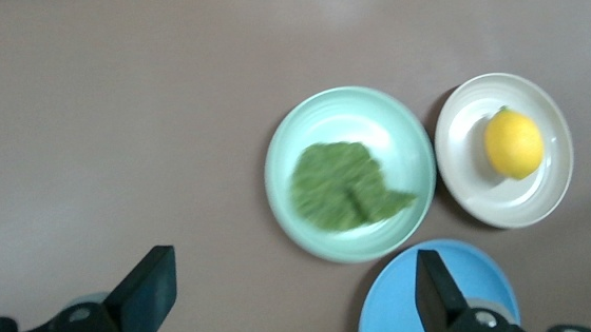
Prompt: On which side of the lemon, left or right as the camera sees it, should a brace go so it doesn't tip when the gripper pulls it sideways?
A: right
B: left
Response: B

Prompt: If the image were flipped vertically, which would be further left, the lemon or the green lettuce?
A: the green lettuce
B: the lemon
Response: A

